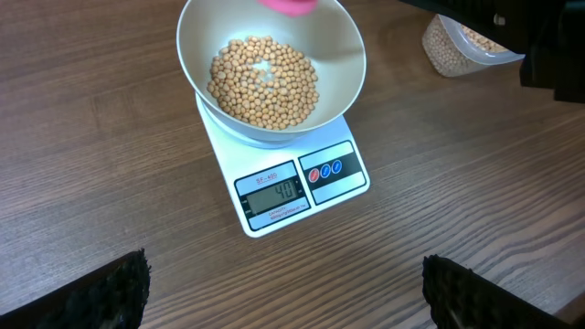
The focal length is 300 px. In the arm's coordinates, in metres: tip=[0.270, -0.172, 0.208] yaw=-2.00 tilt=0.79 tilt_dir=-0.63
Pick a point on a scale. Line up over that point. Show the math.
Scale: pixel (291, 177)
Where the gripper would land: (250, 262)
Offset right in the picture ≈ 0.037 m
Offset up in the picture ≈ 0.086 m
Picture right, in the arm's axes = (cos(yaw), sin(yaw)) = (cos(-2.00), sin(-2.00)) = (-0.416, -0.909)
Picture up, in the arm's axes = (-sin(yaw), cos(yaw)) = (0.909, -0.416)
Move = offset right · picture right + offset up · picture up = 0.037 · (-0.416, -0.909) + 0.086 · (0.909, -0.416) = (0.063, -0.069) m
Goal = tip + move = (0.270, -0.172) + (0.063, -0.069) = (0.333, -0.241) m
Length of the move = √(0.063² + (-0.069)²) = 0.093 m
Already lined up (within 0.02 m)? 0.093 ≥ 0.02, so no
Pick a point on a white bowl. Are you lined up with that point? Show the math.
White bowl: pixel (216, 21)
Where the gripper would land: (250, 262)
Offset right in the picture ≈ -0.050 m
Offset up in the picture ≈ 0.222 m
Picture right, in the arm's axes = (cos(yaw), sin(yaw)) = (cos(-2.00), sin(-2.00)) = (-0.416, -0.909)
Picture up, in the arm's axes = (-sin(yaw), cos(yaw)) = (0.909, -0.416)
Move = offset right · picture right + offset up · picture up = -0.050 · (-0.416, -0.909) + 0.222 · (0.909, -0.416) = (0.223, -0.047) m
Goal = tip + move = (0.270, -0.172) + (0.223, -0.047) = (0.493, -0.219) m
Length of the move = √(0.223² + (-0.047)²) = 0.228 m
Lined up (within 0.02 m)? 0.228 ≥ 0.02, so no
